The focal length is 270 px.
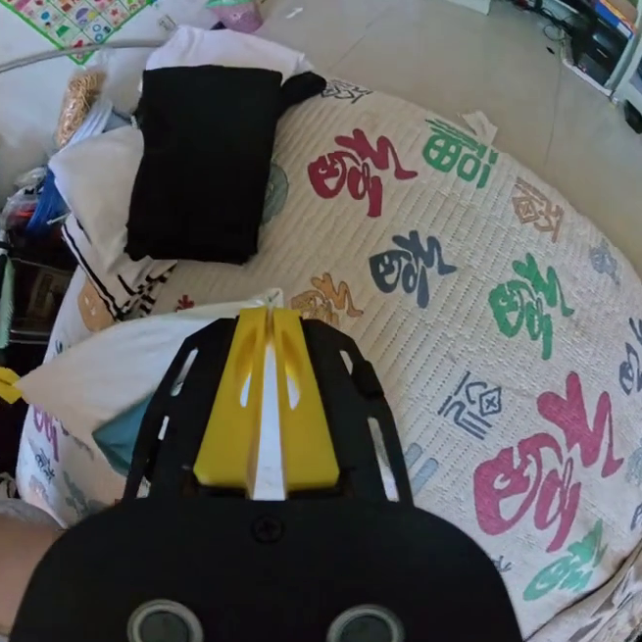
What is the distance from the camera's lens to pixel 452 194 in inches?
12.33

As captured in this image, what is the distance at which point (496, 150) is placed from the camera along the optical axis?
31.7cm

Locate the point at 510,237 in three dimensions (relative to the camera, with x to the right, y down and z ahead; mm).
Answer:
(242, -100, 298)

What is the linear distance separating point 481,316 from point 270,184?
0.320 m

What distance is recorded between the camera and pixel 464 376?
0.291 metres

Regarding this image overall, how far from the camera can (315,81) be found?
1.081 ft

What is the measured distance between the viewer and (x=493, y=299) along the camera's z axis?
295 mm

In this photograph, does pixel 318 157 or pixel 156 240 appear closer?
pixel 156 240

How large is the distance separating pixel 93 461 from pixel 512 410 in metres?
0.705

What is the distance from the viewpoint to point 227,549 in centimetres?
3.9

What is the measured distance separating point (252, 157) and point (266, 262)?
13.5cm

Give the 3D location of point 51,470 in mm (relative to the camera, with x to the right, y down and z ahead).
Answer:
(-672, 405, 416)

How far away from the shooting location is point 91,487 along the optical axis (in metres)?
0.386

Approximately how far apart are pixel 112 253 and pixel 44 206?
39.76 inches

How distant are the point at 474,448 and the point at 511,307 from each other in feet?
0.547

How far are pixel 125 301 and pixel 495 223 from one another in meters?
0.529

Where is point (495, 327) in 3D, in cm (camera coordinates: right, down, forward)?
(20.5, 0.9, 29.1)

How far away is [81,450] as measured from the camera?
1.284ft

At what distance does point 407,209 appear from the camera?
0.320m

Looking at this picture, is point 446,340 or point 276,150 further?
point 276,150
